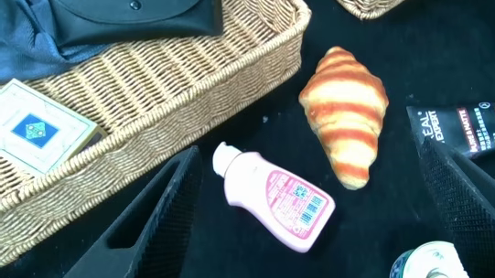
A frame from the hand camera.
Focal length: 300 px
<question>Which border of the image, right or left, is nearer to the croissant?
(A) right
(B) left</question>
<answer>(A)</answer>
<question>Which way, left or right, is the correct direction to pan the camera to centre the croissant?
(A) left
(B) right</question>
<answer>(B)</answer>
